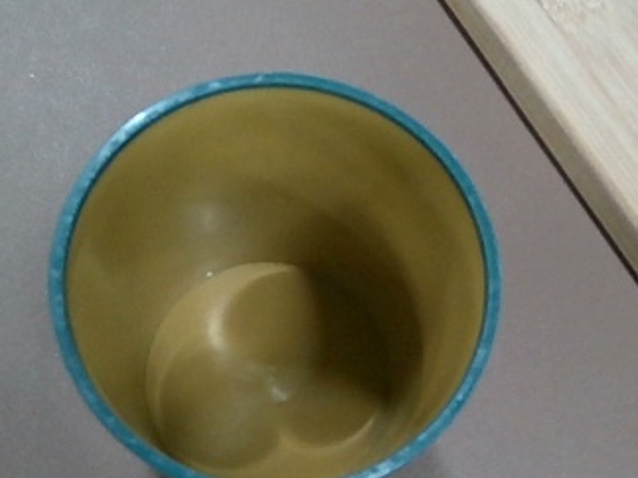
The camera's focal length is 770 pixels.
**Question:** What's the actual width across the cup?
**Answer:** Around 0.078 meters, I'd say.

